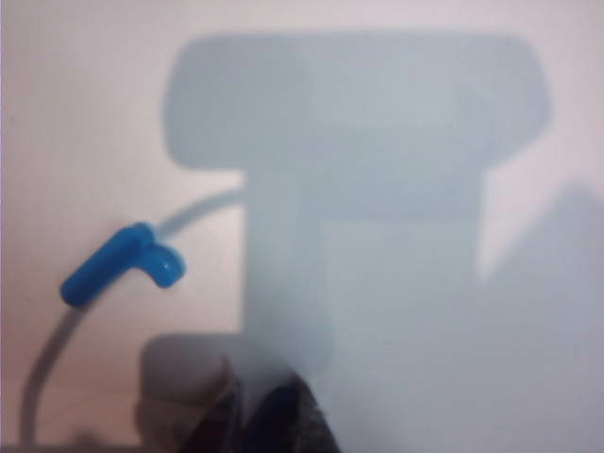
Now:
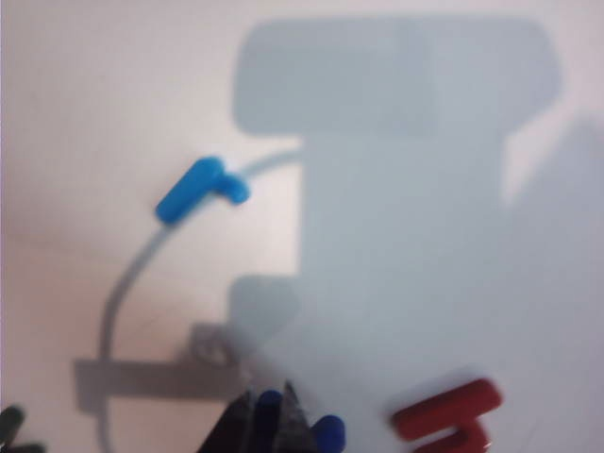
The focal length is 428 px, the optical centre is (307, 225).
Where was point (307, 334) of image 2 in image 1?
hidden
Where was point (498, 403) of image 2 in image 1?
out of view
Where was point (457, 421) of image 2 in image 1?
out of view
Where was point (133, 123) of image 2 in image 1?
[41, 176]
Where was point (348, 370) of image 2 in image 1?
out of view
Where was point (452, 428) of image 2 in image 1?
out of view
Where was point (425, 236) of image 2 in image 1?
[393, 321]
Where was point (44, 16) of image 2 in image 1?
out of view
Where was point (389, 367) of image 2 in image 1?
out of view
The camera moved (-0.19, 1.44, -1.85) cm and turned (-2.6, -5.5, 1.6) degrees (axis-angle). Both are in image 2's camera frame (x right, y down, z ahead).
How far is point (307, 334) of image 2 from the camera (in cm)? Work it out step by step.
Same point in image 1: hidden, so can't triangulate
Estimated depth ≈ 12.7 cm
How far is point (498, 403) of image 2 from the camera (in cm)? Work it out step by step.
Same point in image 1: out of view, so can't triangulate
Estimated depth ≈ 12.2 cm
